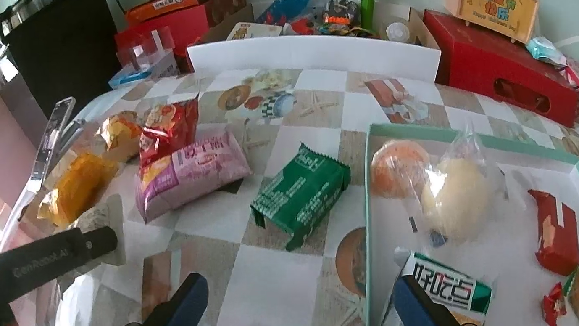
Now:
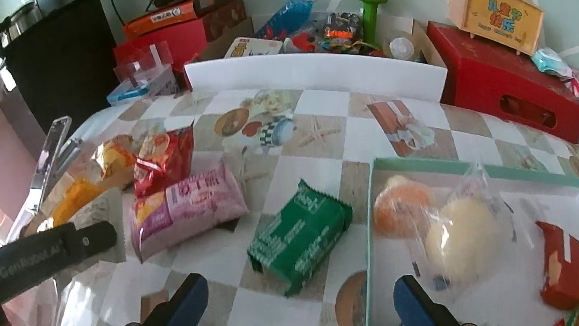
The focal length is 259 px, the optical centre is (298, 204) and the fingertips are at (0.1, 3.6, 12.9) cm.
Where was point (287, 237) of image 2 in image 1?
[289, 192]
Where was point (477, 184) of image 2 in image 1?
[469, 148]
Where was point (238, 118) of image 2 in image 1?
[241, 94]
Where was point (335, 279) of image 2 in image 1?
[335, 234]
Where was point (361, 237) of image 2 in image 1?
[359, 197]
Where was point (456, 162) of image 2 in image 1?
[449, 130]
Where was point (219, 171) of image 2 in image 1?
[223, 137]
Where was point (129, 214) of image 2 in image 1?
[134, 180]
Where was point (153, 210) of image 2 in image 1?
[160, 172]
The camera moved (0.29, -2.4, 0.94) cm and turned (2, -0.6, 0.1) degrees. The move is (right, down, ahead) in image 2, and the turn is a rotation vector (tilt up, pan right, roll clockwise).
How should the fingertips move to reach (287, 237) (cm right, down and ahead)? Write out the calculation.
In image 1: (289, 192)
Lens distortion: small
With the camera's turn undone = (289, 192) rotated by (-2, 0.6, -0.1) degrees = (292, 201)
Disparity in y = 201 − 237 = -36 px
Pixels from centre = 201 − 204 = -3 px
Depth = (focal length × move down − pixels from centre × move ahead) ÷ disparity = (259 × (-2.4) − (-3) × 0.94) ÷ (-36) = (-621.6 − (-2.82)) ÷ (-36) = -618.78 ÷ (-36) = 17.2 cm
Right of the camera = (x − centre x) × depth ÷ focal length = (287 − 298) × 17.2 ÷ 259 = -0.7 cm
Down from the camera = (y − centre y) × depth ÷ focal length = (237 − 204) × 17.2 ÷ 259 = 2.2 cm
From the fingertips = (right, down, depth) − fingertips = (-0.7, 2.2, 17.2) − (0.1, 3.6, 12.9) = (-0.8, -1.4, 4.3) cm
Between the fingers? no
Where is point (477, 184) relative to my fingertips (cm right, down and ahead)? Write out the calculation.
In image 1: (469, 148)
Lens distortion: too large to triangulate
Depth ≈ 15.3 cm
Right of the camera ≈ 12.8 cm
Down from the camera ≈ -1.4 cm
From the fingertips = (right, down, depth) − fingertips = (12.8, -1.4, 15.3) − (0.1, 3.6, 12.9) = (12.7, -5.0, 2.4) cm
Between the fingers? no
